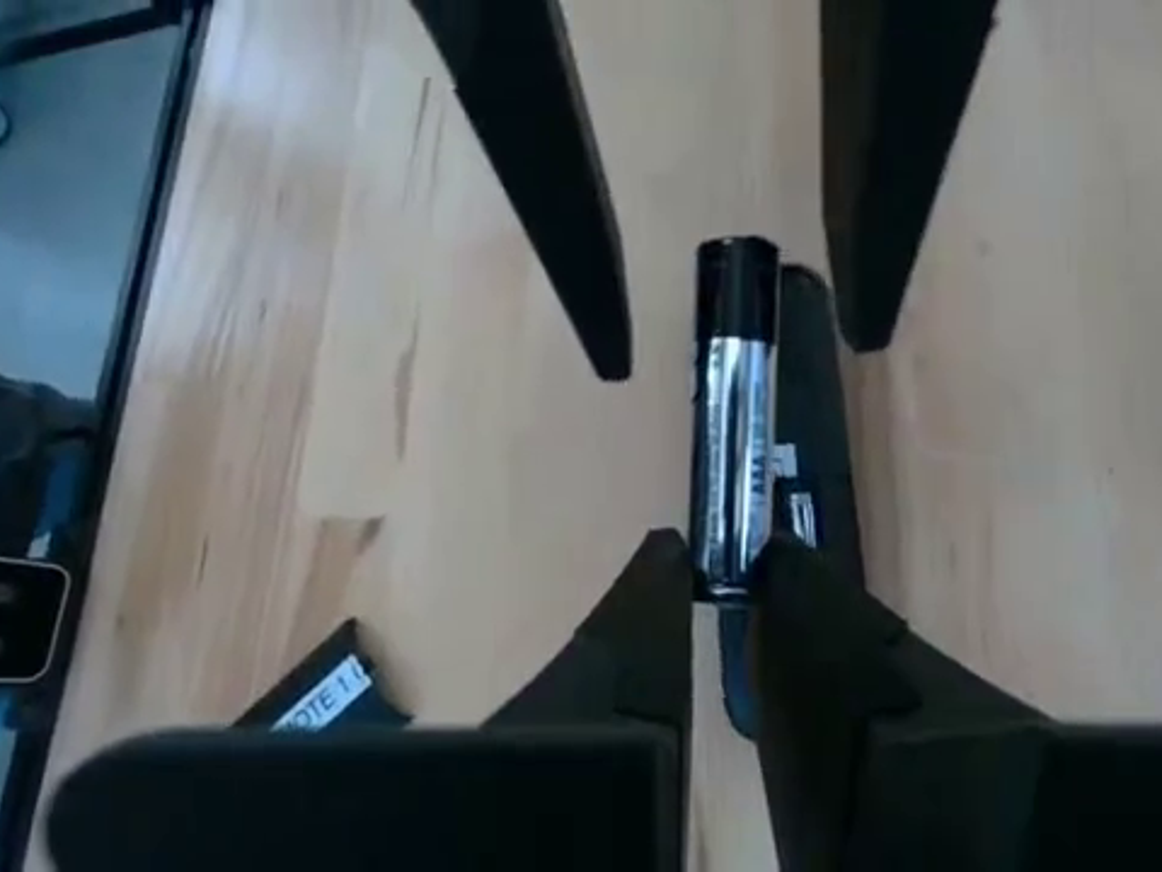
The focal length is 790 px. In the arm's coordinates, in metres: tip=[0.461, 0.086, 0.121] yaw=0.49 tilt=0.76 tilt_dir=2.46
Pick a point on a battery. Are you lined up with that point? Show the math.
Battery: at (722, 524)
Going straight down, the gripper lands at: (724, 569)
Gap right in the image ≈ 0.004 m
Gap up in the image ≈ 0.003 m
Image right, in the arm's axes = (cos(yaw), sin(yaw)) = (cos(0.49), sin(0.49)) = (0.882, 0.471)
Image up, in the arm's axes = (-sin(yaw), cos(yaw)) = (-0.471, 0.882)
Move = gap right * image right + gap up * image up = 0.004 * (0.882, 0.471) + 0.003 * (-0.471, 0.882) = (0.002, 0.005) m
Goal = tip + move = (0.461, 0.086) + (0.002, 0.005) = (0.463, 0.091) m
Length of the move = sqrt(0.002^2 + 0.005^2) = 0.005 m
Lined up (within 0.02 m)? 0.005 < 0.02, so yes
